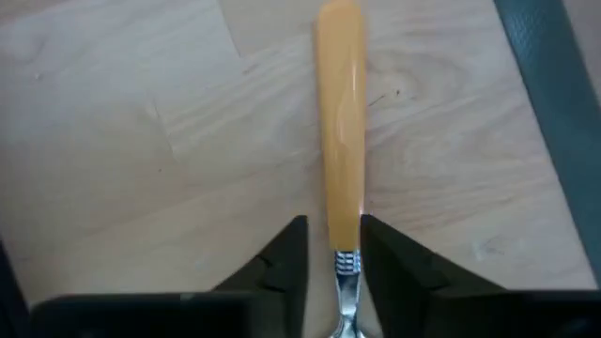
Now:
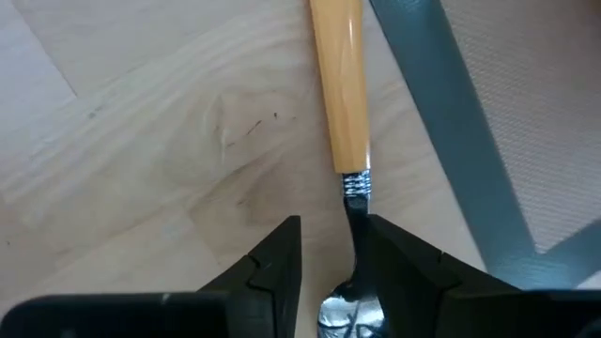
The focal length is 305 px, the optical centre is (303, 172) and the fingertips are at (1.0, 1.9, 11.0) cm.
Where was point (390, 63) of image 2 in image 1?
[508, 60]
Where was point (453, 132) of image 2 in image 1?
[572, 134]
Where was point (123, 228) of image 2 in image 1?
[248, 173]
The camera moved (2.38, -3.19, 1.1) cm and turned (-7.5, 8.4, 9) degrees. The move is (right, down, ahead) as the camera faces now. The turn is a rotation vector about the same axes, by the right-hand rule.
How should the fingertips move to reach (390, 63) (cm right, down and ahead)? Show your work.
Same point in image 1: (508, 60)
Lens distortion: small
Without the rotation = (508, 60) rotated by (7.5, -8.4, -9) degrees = (437, -4)
Shift in y = -4 - 63 = -67 px
Pixels from centre = -4 - 172 = -176 px
Depth = (focal length * move down - pixels from centre * move ahead) / shift = (305 * (-3.19) - (-176) * 1.1) / (-67) = (-972.95 - (-193.6)) / (-67) = -779.35 / (-67) = 11.6 cm
Right of the camera = (x - centre x) * depth / focal length = (390 - 303) * 11.6 / 305 = 3.3 cm
Down from the camera = (y - centre y) * depth / focal length = (63 - 172) * 11.6 / 305 = -4.1 cm
From the fingertips = (right, down, depth) - fingertips = (3.3, -4.1, 11.6) - (1.0, 1.9, 11.0) = (2.3, -6.0, 0.6) cm
Would the fingertips close on that exact spot? no
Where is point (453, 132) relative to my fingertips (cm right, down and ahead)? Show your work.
Same point in image 1: (572, 134)
Lens distortion: small
Without the rotation = (572, 134) rotated by (7.5, -8.4, -9) degrees = (497, 63)
Shift in y = 63 - 132 = -69 px
Pixels from centre = 63 - 172 = -109 px
Depth = (focal length * move down - pixels from centre * move ahead) / shift = (305 * (-3.19) - (-109) * 1.1) / (-69) = (-972.95 - (-119.9)) / (-69) = -853.05 / (-69) = 12.4 cm
Right of the camera = (x - centre x) * depth / focal length = (453 - 303) * 12.4 / 305 = 6.1 cm
Down from the camera = (y - centre y) * depth / focal length = (132 - 172) * 12.4 / 305 = -1.6 cm
From the fingertips = (right, down, depth) - fingertips = (6.1, -1.6, 12.4) - (1.0, 1.9, 11.0) = (5.1, -3.5, 1.4) cm
Would the fingertips close on that exact spot? no
